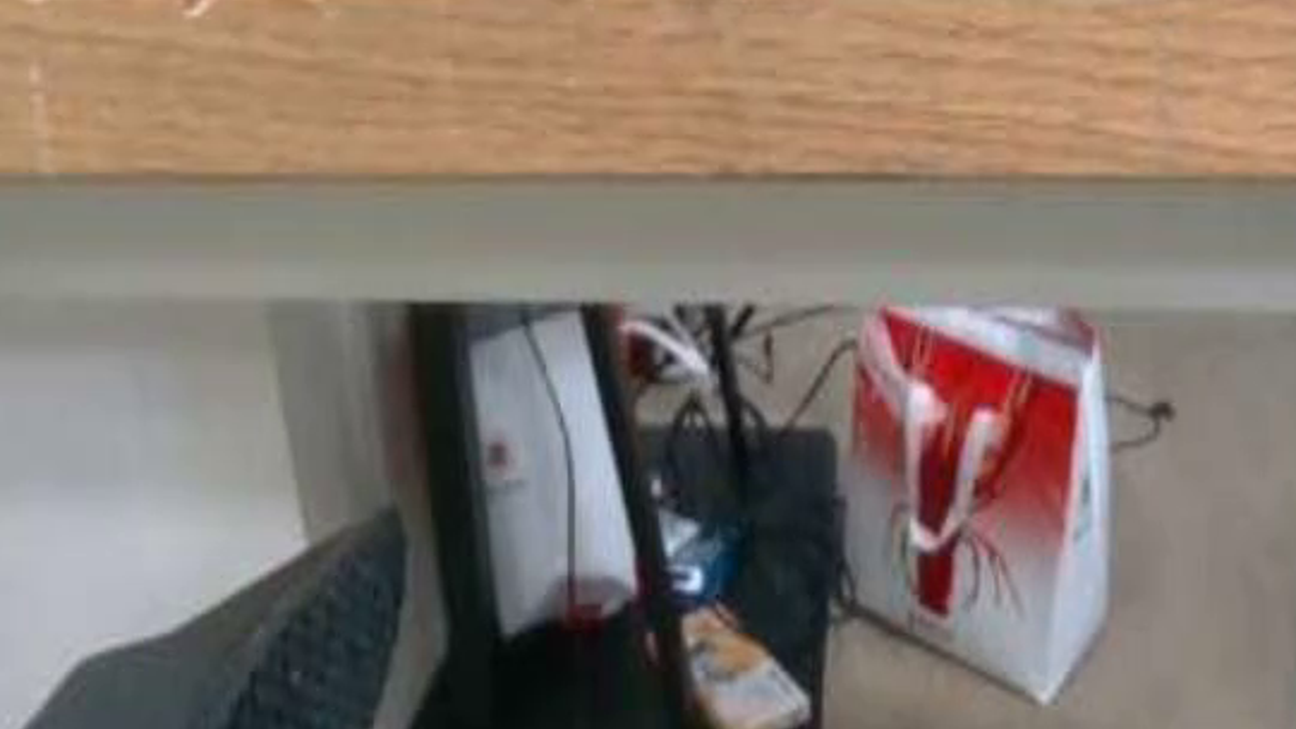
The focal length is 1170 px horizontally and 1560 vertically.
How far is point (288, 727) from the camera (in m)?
0.096
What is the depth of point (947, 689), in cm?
142.0
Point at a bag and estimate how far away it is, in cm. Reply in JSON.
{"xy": [980, 459], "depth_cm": 138.6}
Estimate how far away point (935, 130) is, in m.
0.170
